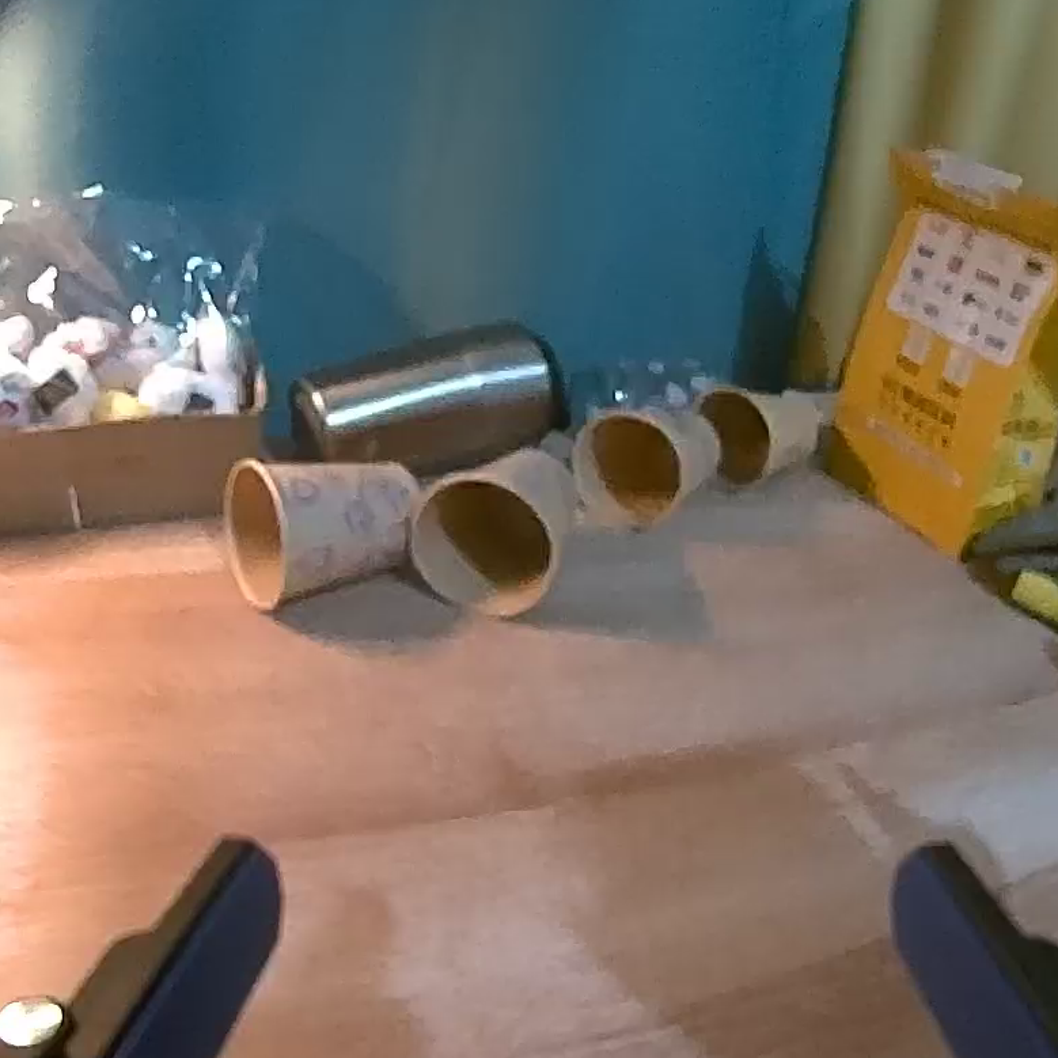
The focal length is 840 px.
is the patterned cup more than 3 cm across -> Yes.
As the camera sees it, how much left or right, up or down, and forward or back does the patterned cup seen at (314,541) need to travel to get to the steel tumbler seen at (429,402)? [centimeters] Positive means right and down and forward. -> +2.8, -9.4, +11.7
